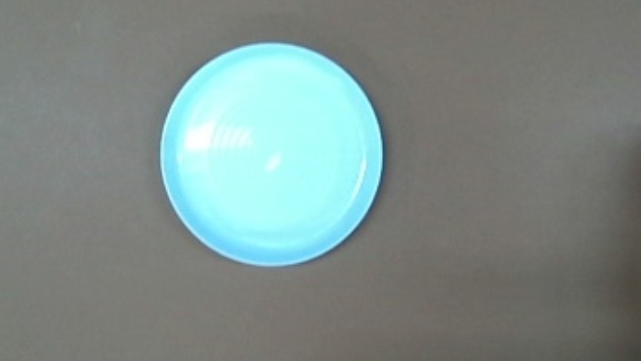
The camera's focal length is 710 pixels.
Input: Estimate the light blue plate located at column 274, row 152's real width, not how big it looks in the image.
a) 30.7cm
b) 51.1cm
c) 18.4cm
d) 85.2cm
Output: c) 18.4cm
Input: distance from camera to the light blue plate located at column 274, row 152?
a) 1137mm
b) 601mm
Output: b) 601mm
